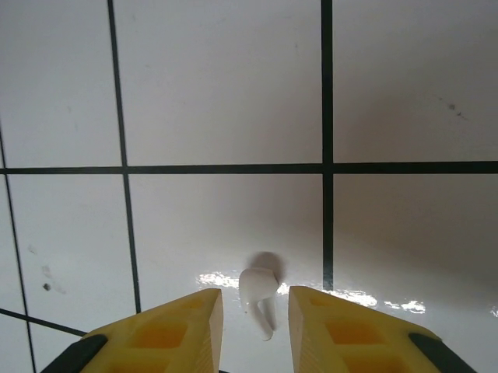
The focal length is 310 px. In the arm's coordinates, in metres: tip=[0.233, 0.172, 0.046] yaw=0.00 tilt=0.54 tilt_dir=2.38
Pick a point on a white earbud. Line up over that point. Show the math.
White earbud: pixel (257, 291)
Where the gripper would land: (290, 263)
Error right in the picture ≈ -0.014 m
Error up in the picture ≈ -0.013 m
Picture right, in the arm's axes = (cos(yaw), sin(yaw)) = (cos(0.00), sin(0.00)) = (1.000, 0.000)
Picture up, in the arm's axes = (-sin(yaw), cos(yaw)) = (0.000, 1.000)
Move = error right * picture right + error up * picture up = -0.014 * (1.000, 0.000) + (-0.013) * (0.000, 1.000) = (-0.014, -0.013) m
Target = tip + move = (0.233, 0.172) + (-0.014, -0.013) = (0.219, 0.159) m
Distance to move = sqrt((-0.014)^2 + (-0.013)^2) = 0.019 m
Already lined up (within 0.02 m)? 0.019 < 0.02, so yes
